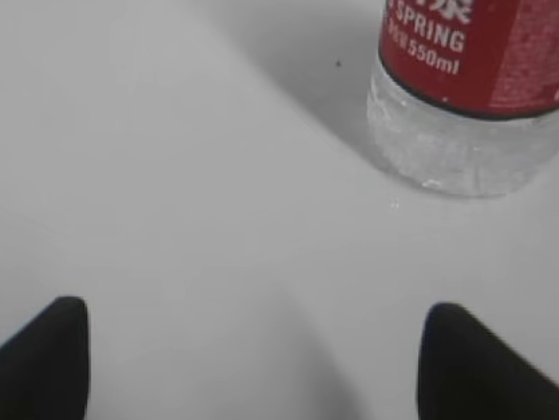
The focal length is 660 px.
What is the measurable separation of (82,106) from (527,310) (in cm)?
15.1

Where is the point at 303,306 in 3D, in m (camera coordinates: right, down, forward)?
(0.006, 0.023, 0.162)

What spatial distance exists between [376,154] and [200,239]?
0.202 ft

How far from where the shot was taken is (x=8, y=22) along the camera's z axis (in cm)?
26.2

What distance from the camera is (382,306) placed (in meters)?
0.162

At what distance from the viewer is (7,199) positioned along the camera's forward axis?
19.0cm

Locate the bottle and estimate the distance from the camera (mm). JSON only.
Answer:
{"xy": [496, 31], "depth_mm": 143}

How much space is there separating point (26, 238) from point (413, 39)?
115 millimetres

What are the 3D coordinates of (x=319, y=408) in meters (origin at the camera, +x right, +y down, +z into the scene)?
(0.008, 0.042, 0.144)

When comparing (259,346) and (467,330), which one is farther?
(259,346)

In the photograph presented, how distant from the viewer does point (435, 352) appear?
0.340 ft

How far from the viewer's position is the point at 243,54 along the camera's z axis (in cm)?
24.3

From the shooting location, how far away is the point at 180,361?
152 mm

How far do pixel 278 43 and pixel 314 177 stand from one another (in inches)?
3.03

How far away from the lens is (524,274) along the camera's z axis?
17.0 centimetres

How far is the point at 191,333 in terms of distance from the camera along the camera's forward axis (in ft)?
0.514

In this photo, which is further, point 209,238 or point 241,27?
point 241,27

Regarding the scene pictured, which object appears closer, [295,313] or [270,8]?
[295,313]
